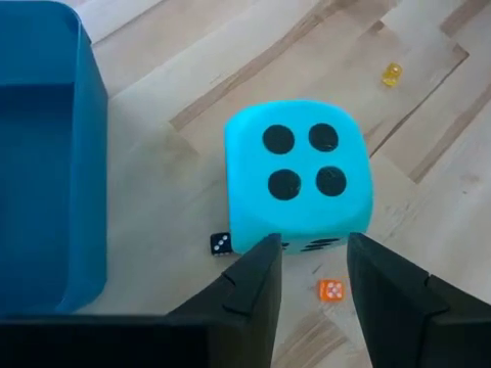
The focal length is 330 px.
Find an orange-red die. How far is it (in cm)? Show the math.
Position in the image: (330, 286)
Edge pixels: (318, 290), (344, 290)
Size in the image = 344 - 318 = 26 px
Real size: about 1.8 cm
Distance = focal length * real size / size in the image = 330 * 1.8 / 26 = 22.8 cm
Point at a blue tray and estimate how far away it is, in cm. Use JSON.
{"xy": [31, 88], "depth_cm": 24.7}
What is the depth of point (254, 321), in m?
0.061
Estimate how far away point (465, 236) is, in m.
0.266
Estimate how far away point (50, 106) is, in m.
0.245
